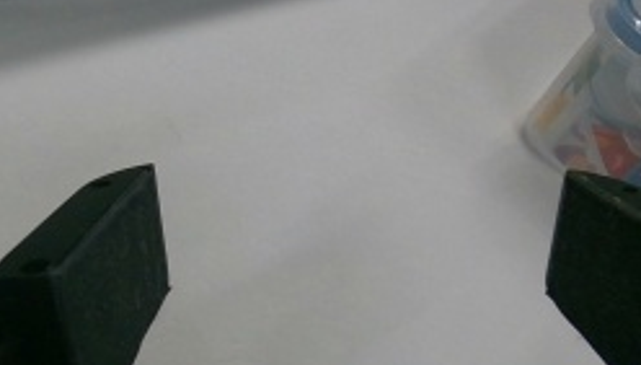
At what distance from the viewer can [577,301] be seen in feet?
0.332

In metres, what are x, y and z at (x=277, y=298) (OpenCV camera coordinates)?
(-0.013, 0.035, 0.169)

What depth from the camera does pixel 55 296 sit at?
7.0 centimetres

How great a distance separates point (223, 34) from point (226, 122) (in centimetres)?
4.7

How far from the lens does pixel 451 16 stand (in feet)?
0.918

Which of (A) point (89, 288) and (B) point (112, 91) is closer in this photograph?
(A) point (89, 288)

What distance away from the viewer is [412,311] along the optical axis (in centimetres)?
17.9

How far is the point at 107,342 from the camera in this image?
8.2cm

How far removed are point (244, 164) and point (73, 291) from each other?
0.407ft

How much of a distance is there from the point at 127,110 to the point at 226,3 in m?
0.073

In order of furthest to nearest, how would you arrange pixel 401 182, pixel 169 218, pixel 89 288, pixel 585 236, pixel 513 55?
pixel 513 55
pixel 401 182
pixel 169 218
pixel 585 236
pixel 89 288

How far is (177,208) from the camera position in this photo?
17.8cm

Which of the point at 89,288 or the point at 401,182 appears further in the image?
the point at 401,182

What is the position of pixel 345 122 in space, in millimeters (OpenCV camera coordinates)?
(10, -23, 220)

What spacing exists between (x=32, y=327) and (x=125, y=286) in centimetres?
1.9

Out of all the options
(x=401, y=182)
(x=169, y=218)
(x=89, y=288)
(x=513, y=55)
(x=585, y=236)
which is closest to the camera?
(x=89, y=288)

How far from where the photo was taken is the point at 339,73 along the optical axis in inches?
9.27

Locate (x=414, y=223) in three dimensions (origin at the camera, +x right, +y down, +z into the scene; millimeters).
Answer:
(34, 15, 200)

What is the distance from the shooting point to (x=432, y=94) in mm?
243

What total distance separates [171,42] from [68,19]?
1.50 inches

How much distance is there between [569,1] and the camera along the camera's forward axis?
31.7cm
